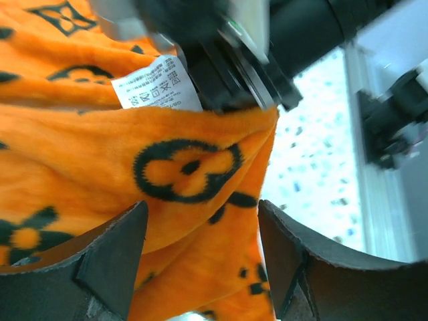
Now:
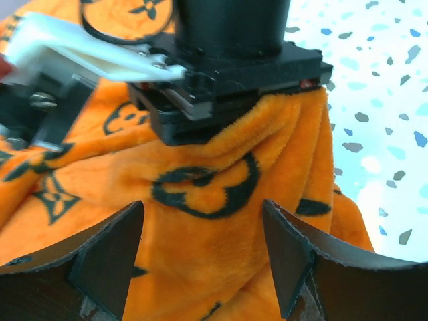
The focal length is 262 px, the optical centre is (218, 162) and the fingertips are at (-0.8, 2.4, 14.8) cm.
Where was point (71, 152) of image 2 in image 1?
[13, 85]
